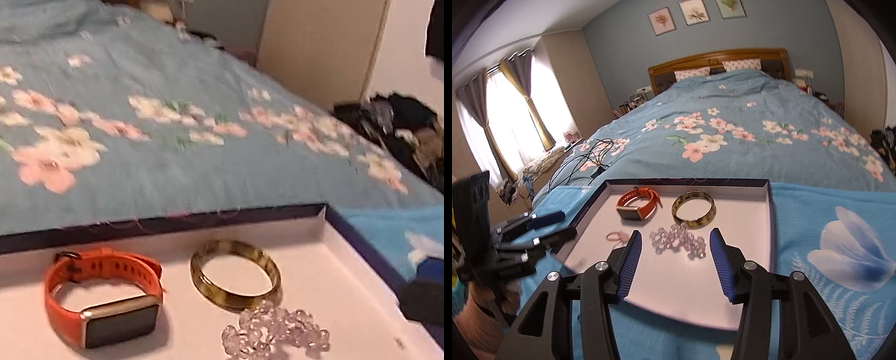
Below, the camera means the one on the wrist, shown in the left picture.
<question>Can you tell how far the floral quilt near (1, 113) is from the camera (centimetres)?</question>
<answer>53.0 cm</answer>
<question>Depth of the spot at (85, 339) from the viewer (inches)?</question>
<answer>7.4 in</answer>
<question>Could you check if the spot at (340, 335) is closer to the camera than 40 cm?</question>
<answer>Yes</answer>
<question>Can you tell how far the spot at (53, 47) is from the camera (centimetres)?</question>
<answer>112.2 cm</answer>
